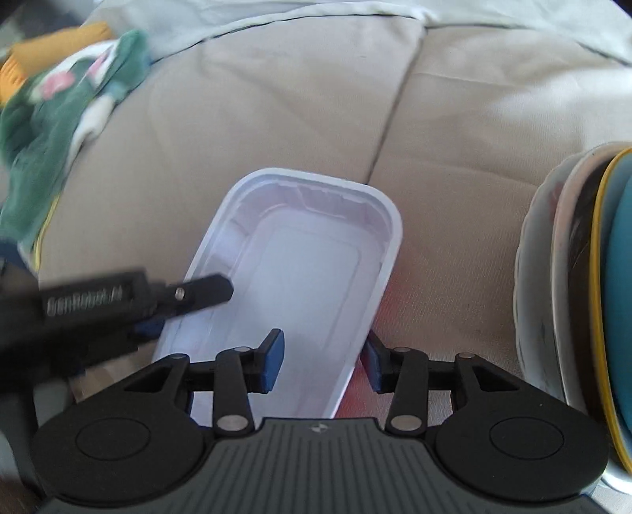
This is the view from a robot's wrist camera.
pixel of the beige sofa cushion: (x=245, y=130)
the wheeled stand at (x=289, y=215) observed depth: No wheeled stand in this image.
white tray (x, y): (x=299, y=276)
